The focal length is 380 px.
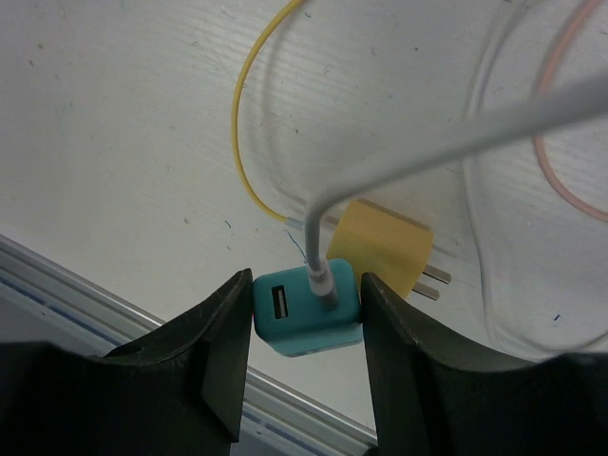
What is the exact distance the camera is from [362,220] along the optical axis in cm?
16.7

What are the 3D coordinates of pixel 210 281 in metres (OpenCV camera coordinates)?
(-0.070, 0.033, 0.258)

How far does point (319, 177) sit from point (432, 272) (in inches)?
2.92

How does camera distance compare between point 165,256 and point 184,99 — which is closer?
point 184,99

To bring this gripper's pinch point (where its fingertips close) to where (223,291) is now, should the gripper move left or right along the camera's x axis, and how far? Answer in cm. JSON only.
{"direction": "left", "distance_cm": 2.6}

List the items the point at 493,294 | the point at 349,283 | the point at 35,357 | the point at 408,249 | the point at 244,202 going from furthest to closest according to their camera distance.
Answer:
the point at 244,202, the point at 493,294, the point at 408,249, the point at 349,283, the point at 35,357

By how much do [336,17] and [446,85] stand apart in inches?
1.97

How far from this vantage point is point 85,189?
25.5 cm

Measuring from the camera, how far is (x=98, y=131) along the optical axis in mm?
222

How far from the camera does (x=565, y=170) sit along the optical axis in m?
0.143

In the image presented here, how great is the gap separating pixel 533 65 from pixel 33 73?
0.258m

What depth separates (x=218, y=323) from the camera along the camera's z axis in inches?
3.58

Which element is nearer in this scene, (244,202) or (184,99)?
(184,99)

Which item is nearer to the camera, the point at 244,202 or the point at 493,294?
the point at 493,294

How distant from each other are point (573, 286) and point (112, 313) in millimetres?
337

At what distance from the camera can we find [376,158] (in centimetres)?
16.6

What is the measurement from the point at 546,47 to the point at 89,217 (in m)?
0.285

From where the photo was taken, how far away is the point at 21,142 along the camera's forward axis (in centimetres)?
25.3

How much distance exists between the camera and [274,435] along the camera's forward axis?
0.332 meters

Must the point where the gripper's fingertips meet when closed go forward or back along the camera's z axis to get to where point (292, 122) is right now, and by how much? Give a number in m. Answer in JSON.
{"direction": "forward", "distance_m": 0.025}

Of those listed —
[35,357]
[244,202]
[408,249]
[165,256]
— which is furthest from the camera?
[165,256]

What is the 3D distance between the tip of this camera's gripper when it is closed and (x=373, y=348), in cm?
4.3

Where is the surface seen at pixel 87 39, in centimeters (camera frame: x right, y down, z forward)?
(-11.5, -10.0, 19.0)

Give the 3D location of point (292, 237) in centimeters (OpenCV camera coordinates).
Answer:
(-1.1, 0.2, 21.1)

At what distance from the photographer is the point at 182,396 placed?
0.065 metres

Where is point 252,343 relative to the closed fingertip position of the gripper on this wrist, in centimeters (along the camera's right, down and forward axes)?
(-4.3, 6.4, 12.9)

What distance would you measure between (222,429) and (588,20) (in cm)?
16.4
